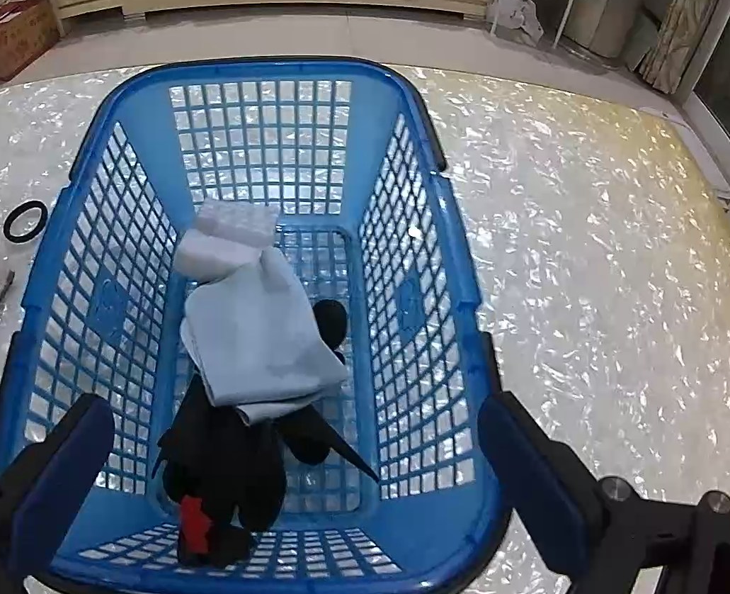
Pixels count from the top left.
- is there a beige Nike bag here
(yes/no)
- no
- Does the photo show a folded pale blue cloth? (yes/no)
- yes
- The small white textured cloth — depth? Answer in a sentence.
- Along the camera's viewing axis, the small white textured cloth is 9.7 in out.
